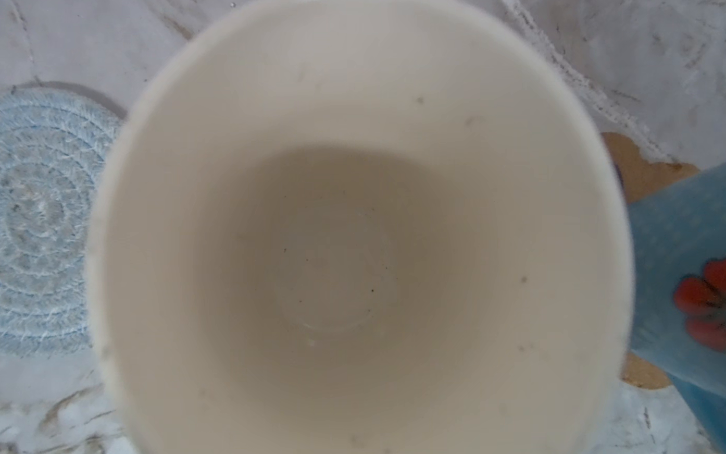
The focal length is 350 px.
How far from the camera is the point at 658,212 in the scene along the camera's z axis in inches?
5.05

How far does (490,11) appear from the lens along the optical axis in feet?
0.61

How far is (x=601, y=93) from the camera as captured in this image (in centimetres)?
19.1

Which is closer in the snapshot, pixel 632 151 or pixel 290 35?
pixel 290 35

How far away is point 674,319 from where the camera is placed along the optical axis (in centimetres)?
11.3

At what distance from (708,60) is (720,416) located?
16.9cm

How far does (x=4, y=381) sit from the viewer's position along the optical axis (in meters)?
0.14

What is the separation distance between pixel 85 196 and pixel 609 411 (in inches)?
10.21

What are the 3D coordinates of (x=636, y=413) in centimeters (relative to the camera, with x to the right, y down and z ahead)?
(13.4, 8.6, 18.0)

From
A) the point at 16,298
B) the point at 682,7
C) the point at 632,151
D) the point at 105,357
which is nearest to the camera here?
the point at 105,357

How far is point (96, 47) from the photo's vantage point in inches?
6.05

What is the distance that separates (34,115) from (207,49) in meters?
0.15

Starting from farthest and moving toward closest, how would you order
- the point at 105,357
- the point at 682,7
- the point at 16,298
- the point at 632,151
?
the point at 682,7 → the point at 632,151 → the point at 16,298 → the point at 105,357

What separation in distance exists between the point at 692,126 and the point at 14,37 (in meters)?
0.33

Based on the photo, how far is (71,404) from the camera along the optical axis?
13.9cm

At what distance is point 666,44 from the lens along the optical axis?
0.20m

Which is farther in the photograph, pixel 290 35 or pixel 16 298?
pixel 16 298

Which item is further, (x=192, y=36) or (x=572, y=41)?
(x=572, y=41)

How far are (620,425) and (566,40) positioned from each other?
182 millimetres

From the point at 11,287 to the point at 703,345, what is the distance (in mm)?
244

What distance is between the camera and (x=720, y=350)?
0.332 feet

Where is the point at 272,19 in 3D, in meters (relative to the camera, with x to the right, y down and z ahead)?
(-0.014, -0.029, 0.054)

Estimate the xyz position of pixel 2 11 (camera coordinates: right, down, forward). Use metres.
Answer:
(-0.160, -0.090, 0.149)
